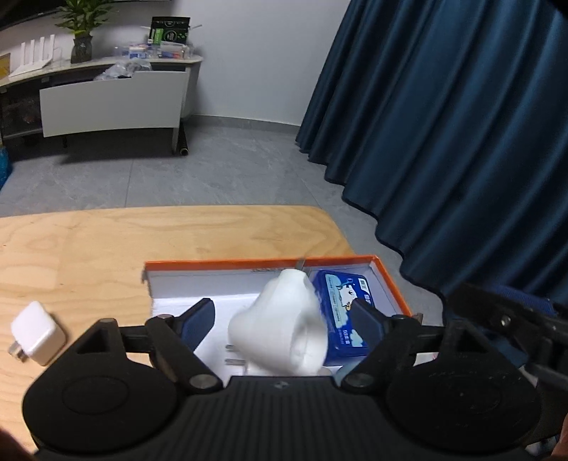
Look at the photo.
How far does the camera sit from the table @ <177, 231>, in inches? I'd say 11.3 in.
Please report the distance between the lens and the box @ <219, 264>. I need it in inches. 8.3 in.
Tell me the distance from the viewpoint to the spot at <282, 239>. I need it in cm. About 32.8 cm.
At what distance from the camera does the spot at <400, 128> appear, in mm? It's roughly 928 mm from the lens.
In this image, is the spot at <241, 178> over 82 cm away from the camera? Yes
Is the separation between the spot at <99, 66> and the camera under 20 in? No
